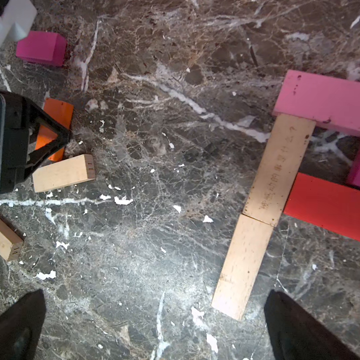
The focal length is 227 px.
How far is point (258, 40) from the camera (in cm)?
18.4
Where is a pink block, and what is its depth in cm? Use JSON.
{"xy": [329, 106], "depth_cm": 15.4}
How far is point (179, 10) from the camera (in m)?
0.209
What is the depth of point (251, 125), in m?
0.186
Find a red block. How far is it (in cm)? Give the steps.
Location: (343, 211)
Endpoints: (335, 232), (351, 188)
Size in pixels = √((351 - 335)² + (232 - 188)²) = 47 px
Real size ≈ 3.0 cm
Distance = focal length × real size / size in pixels = 227 × 3.0 / 47 = 14.5 cm
